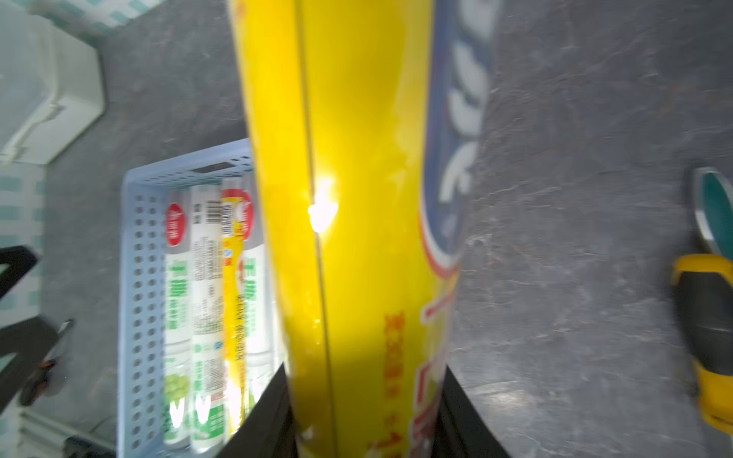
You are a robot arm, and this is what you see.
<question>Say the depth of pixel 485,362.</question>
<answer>About 0.238 m.</answer>
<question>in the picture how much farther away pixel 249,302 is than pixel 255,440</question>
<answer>About 0.220 m.</answer>
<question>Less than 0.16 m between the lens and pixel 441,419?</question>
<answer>Yes.</answer>
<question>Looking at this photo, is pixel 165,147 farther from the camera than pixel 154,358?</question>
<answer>Yes.</answer>
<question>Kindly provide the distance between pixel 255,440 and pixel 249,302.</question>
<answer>About 0.243 m.</answer>
